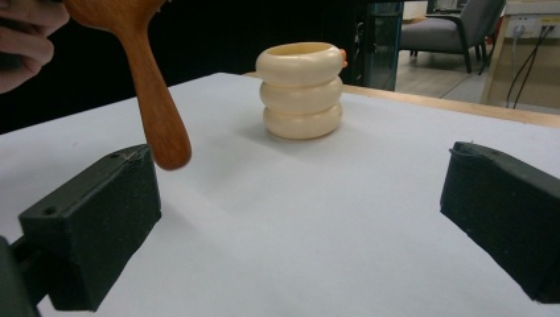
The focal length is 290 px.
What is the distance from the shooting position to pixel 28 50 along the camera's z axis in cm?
22.2

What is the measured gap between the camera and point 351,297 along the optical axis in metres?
0.169

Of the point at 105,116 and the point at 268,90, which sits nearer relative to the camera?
the point at 268,90

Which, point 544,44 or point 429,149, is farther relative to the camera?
point 544,44

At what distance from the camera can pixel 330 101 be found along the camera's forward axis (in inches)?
13.08

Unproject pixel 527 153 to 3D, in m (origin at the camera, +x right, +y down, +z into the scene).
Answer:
(0.243, -0.004, 0.279)

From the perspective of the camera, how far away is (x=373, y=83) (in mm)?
1745

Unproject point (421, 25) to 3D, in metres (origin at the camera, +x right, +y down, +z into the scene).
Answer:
(1.521, -1.416, 3.045)

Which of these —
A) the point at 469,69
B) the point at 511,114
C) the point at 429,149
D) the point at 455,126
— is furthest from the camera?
the point at 469,69

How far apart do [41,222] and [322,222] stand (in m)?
0.194

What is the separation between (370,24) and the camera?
1.507 meters

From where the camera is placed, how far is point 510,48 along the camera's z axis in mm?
1198

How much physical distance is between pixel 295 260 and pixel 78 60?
79.5 cm

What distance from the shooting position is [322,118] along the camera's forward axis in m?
0.338

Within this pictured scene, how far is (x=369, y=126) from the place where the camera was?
371 millimetres

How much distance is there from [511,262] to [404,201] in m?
0.173

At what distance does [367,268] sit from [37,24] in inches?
12.14

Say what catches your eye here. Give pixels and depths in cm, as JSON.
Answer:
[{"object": "brush handle", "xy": [155, 111], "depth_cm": 20.1}, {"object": "cup", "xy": [301, 89], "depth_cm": 31.8}]
